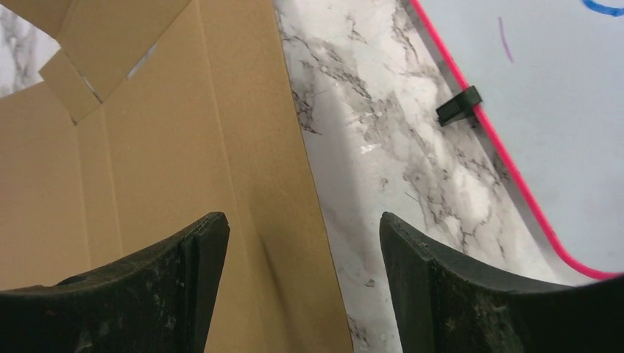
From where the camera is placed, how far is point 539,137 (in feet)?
0.63

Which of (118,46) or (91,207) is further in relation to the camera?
(91,207)

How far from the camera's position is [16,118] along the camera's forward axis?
363 mm

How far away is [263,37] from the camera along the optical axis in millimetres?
164

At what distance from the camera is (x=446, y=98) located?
25.6 centimetres

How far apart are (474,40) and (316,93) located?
130mm

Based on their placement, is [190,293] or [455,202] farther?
[455,202]

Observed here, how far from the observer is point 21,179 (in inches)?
14.05

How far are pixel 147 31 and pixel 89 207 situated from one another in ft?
0.66

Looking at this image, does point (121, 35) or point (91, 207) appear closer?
point (121, 35)

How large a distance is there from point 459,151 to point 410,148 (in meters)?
0.04

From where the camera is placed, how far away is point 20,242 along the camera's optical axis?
0.35 m

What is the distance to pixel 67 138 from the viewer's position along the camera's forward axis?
1.137ft

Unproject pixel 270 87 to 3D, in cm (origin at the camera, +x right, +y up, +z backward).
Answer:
(-2.2, 4.7, -16.4)

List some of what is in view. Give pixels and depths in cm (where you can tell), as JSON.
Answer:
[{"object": "whiteboard", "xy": [552, 110], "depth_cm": 18.4}, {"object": "cardboard", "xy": [147, 184]}]

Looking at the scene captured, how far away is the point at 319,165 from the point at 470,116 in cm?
12.7

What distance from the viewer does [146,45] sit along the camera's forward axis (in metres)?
0.24

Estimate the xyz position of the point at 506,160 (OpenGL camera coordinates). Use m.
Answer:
(0.129, 0.012, -0.212)
